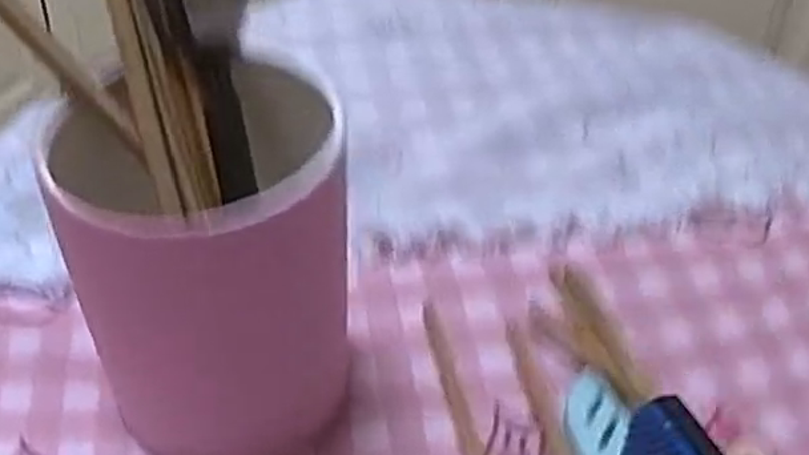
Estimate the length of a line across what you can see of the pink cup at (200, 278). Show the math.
Real size ≈ 7.3 cm
Endpoints: (82, 312), (347, 238)
Size in pixels = √((347 - 82)² + (312 - 238)²) = 275 px
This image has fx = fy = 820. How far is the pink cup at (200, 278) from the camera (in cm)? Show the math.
Distance from the camera = focal length · real size / size in pixels = 820 · 7.3 / 275 = 21.8 cm
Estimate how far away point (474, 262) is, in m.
0.31
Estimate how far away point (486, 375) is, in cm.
27.2
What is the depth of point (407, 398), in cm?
26.7
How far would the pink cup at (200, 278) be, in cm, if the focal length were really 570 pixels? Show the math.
Distance from the camera = focal length · real size / size in pixels = 570 · 7.3 / 275 = 15.1 cm
